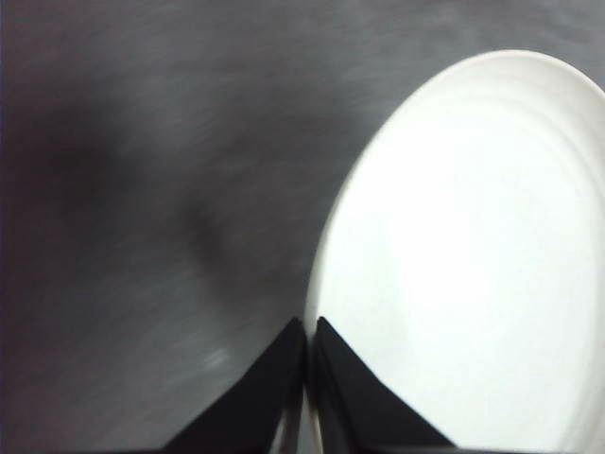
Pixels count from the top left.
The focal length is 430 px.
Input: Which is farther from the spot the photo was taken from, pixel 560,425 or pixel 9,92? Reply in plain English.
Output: Pixel 9,92, I'd say.
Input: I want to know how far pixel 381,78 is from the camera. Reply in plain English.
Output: Estimated at 17 in.
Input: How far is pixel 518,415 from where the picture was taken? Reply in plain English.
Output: Approximately 8 in.
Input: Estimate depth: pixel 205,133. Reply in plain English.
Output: 13 in from the camera.
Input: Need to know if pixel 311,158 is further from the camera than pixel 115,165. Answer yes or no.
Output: yes
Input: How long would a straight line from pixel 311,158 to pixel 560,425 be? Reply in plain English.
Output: roughly 10 in
